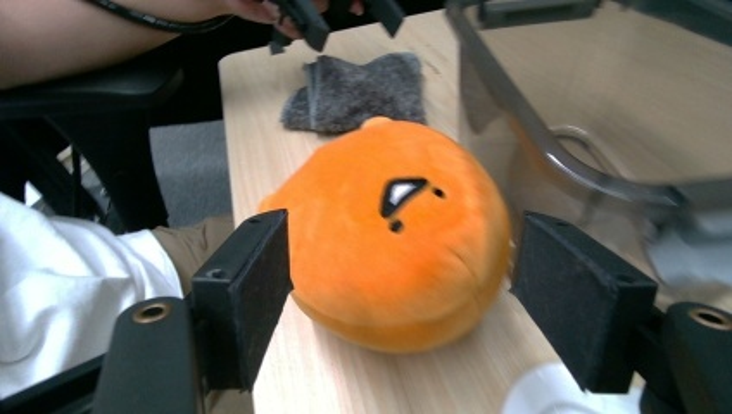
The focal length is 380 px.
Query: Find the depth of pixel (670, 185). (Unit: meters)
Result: Around 0.129 meters.
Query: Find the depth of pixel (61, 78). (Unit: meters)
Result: Around 0.405 meters.
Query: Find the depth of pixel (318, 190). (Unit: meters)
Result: Around 0.201 meters.
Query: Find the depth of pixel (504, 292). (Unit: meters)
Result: Around 0.249 meters.
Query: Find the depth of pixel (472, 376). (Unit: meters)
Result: Around 0.214 meters.
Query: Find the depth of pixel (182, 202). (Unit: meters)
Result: Around 1.342 meters.
